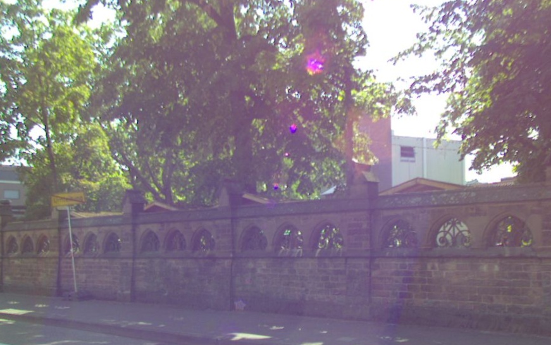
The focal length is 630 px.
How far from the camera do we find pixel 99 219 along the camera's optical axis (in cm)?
2058

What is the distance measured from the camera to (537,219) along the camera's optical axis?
978 cm

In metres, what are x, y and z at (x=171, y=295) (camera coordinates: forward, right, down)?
(14.86, -2.52, 2.87)

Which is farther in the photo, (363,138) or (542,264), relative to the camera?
(363,138)

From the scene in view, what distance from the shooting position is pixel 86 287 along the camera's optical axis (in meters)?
17.1

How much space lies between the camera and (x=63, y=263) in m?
17.9

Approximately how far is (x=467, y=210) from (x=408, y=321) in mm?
2097

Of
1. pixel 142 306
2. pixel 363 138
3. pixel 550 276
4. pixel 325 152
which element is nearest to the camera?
pixel 550 276

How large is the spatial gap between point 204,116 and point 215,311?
8562 mm

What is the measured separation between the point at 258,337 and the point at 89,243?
8.76 meters

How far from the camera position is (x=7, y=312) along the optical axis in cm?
1551

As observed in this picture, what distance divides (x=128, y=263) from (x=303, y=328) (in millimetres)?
6506

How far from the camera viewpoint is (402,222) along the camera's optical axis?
11414 millimetres

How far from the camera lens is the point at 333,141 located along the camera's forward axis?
23.1 metres

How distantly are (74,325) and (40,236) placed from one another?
686 cm

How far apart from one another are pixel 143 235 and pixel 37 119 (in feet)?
32.0

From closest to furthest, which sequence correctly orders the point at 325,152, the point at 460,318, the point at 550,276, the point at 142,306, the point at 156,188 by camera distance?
the point at 550,276 < the point at 460,318 < the point at 142,306 < the point at 325,152 < the point at 156,188

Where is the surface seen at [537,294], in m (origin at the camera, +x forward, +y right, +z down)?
(9.64, 3.98, 1.81)

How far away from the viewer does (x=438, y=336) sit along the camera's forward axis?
9730 millimetres

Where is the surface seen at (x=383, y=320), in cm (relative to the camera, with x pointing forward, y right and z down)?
(1119, 192, 258)

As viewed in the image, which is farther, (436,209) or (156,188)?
(156,188)

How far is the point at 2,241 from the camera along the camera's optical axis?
66.9 feet

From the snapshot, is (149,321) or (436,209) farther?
(149,321)
